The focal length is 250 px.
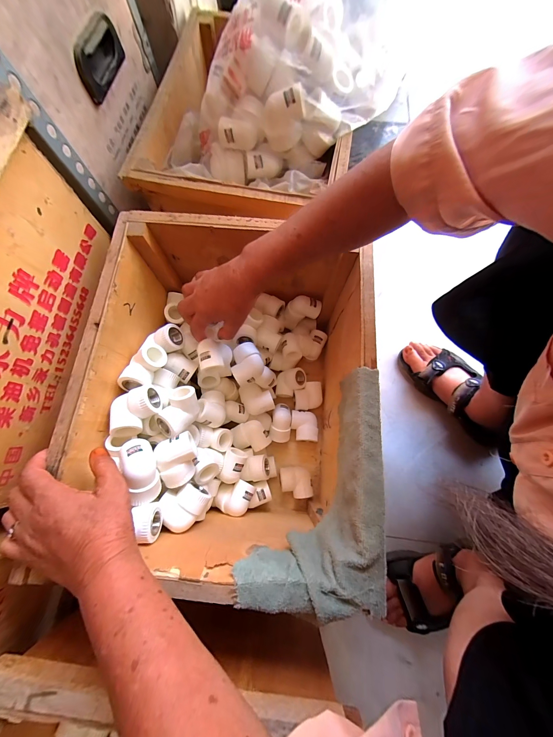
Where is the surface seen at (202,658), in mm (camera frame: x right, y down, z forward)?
(-49, 193, 170)

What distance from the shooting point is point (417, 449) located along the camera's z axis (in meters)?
0.510

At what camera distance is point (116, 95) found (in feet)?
1.276

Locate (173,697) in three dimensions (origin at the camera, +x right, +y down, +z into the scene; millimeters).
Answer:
(-59, 191, 148)

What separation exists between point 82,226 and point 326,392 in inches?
18.41

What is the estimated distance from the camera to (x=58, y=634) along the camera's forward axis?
0.293 meters

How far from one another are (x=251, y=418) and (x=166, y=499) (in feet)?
0.612

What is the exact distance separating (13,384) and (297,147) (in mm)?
488

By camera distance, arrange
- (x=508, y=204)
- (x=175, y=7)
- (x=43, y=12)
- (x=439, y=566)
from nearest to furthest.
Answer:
1. (x=508, y=204)
2. (x=43, y=12)
3. (x=439, y=566)
4. (x=175, y=7)

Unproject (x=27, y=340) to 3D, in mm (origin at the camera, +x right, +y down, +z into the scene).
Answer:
(-282, -32, 288)

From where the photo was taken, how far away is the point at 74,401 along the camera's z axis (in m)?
0.282

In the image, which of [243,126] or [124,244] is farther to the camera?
[243,126]

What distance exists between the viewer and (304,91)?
0.329 meters

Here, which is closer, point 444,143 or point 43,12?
point 444,143

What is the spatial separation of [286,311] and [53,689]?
0.521 metres

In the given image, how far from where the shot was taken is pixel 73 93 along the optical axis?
32.0cm

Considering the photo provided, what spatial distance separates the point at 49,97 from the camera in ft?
0.961

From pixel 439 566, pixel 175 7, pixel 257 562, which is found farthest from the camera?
pixel 175 7

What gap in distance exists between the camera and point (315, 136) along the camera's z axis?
0.378 meters

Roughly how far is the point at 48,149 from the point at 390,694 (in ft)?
3.060

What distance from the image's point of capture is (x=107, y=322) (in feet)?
1.035

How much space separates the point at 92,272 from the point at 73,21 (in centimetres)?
29.0

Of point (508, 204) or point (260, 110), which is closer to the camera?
point (508, 204)
